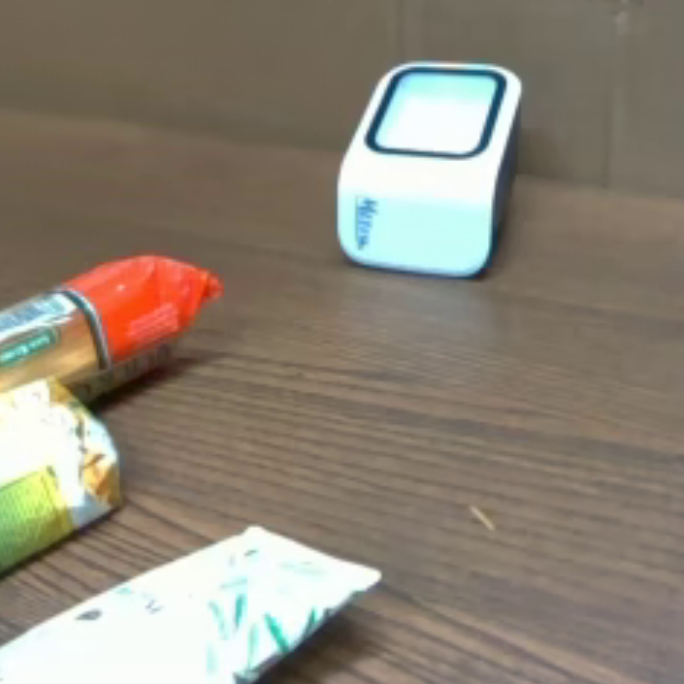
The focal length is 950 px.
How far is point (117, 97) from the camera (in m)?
0.853
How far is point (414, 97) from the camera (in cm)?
57.3
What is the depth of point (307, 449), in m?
0.406
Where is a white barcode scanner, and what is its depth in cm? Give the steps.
Pixel: (426, 176)
Endpoints: (347, 156), (509, 175)
Apparent span = sqrt((509 - 347)^2 + (175 - 156)^2) = 163 px
Actual span: about 9.2 cm
Distance = focal length * actual span / apparent span = 950 * 9.2 / 163 = 53.6 cm
